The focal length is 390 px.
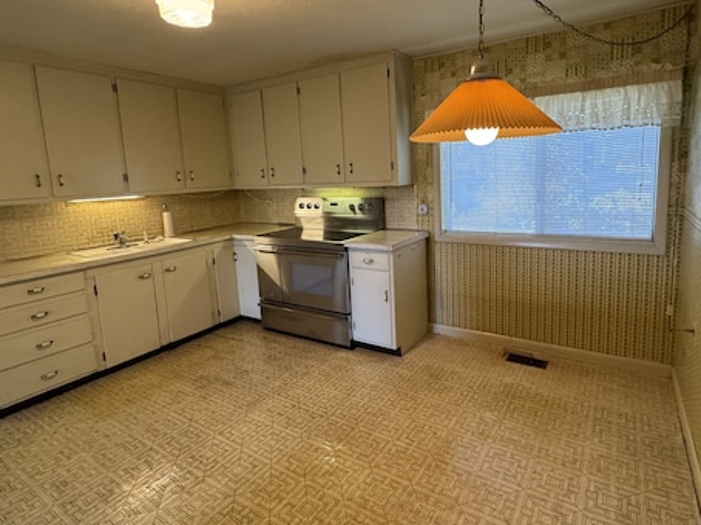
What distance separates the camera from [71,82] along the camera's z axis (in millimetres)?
2924

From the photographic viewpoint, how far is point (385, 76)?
9.66 feet

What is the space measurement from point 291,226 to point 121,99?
186cm

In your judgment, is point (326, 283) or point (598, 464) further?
point (326, 283)

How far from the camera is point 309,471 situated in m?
2.06

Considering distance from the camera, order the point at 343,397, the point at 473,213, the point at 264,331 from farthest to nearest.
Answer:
the point at 264,331
the point at 473,213
the point at 343,397

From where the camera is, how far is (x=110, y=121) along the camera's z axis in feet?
10.4

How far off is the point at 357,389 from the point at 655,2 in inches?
119

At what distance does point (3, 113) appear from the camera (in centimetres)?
267

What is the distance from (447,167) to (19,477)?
3.24 meters

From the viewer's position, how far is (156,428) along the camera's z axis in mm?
2502

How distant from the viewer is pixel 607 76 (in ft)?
7.58

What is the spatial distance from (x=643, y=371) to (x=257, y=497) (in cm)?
254

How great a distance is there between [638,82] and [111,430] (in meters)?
3.82

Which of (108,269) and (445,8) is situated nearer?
(445,8)

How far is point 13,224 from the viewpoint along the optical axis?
3090mm

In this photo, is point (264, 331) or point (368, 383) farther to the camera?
point (264, 331)

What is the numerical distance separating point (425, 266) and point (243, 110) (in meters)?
2.38

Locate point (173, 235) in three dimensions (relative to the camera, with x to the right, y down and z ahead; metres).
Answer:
(-1.69, -0.29, 3.93)

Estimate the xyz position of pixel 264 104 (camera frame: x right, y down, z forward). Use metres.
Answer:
(-0.81, -1.54, 3.71)

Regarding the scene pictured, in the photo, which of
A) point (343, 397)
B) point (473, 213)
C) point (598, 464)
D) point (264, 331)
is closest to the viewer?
point (598, 464)

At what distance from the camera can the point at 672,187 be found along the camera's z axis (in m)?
2.30

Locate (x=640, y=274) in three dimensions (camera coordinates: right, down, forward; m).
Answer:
(1.96, 0.07, 2.52)
